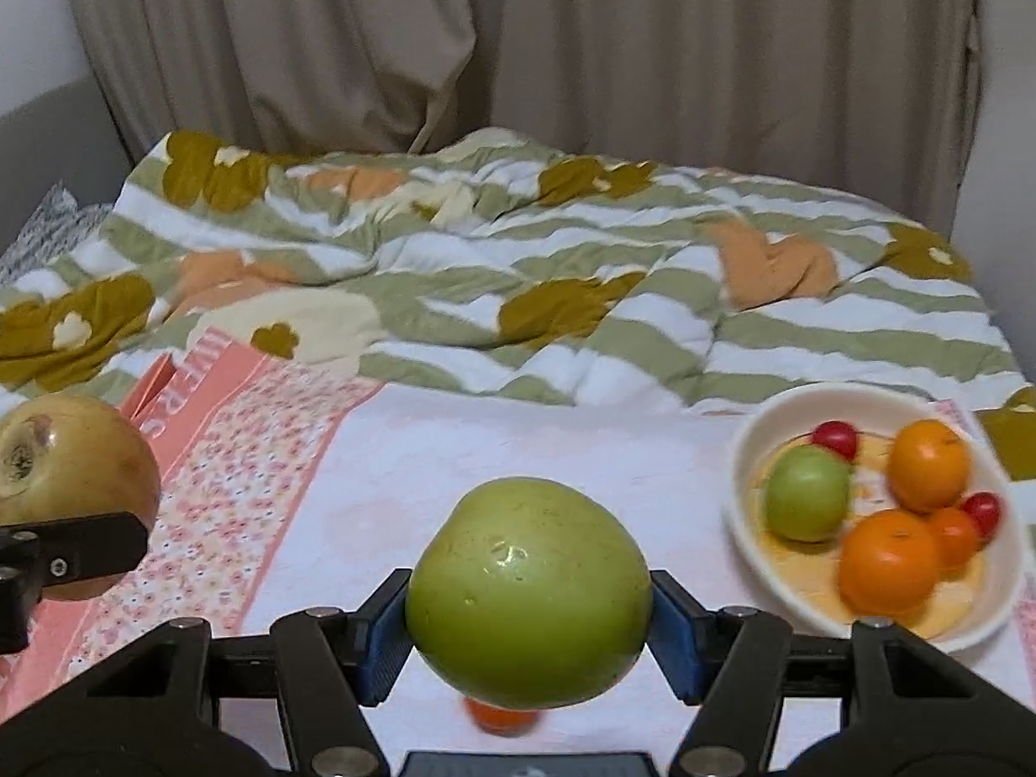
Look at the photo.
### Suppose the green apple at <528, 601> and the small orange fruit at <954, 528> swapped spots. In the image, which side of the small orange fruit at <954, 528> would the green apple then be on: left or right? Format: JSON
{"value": "right"}

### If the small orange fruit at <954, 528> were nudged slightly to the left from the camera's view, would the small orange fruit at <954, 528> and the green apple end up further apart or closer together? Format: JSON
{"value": "closer together"}

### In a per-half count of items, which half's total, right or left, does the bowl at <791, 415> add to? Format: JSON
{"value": "right"}

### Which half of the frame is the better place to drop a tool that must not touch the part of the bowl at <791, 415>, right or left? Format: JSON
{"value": "left"}

